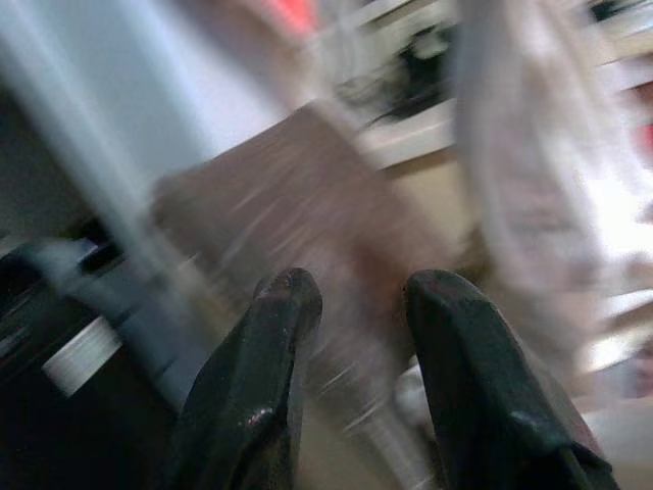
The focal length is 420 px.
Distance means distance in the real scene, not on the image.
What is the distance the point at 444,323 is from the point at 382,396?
12.29 inches

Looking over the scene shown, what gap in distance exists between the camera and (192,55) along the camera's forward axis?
44.0cm

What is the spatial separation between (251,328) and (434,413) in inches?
1.69

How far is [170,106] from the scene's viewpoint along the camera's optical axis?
42.9 centimetres

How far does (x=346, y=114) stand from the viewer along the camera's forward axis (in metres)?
0.759

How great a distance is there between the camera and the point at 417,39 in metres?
0.854

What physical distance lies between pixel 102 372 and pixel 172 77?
34.1 centimetres

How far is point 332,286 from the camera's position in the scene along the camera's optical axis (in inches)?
15.70

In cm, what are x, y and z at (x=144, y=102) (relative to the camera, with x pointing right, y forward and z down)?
(-19.7, 43.7, -15.9)

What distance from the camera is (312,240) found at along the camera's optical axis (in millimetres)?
414

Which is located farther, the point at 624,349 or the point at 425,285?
the point at 624,349

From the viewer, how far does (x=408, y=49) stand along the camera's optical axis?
86.0 centimetres

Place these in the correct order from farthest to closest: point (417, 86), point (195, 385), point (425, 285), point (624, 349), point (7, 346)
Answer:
point (417, 86) > point (7, 346) > point (624, 349) > point (425, 285) > point (195, 385)

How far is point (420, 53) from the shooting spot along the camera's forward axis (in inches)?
33.09

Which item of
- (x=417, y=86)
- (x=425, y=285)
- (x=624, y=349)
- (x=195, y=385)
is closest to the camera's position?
(x=195, y=385)

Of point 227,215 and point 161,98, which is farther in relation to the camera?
point 161,98

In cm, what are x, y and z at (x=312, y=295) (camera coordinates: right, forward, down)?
(-0.3, 9.0, 1.0)

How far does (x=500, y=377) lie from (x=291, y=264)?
1.028 ft

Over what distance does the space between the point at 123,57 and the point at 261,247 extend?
0.259m

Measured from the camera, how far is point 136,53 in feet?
1.352

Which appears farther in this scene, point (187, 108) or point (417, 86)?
point (417, 86)

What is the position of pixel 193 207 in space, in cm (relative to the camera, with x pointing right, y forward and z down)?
(-10.8, 32.9, -3.5)

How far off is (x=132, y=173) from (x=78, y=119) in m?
0.078
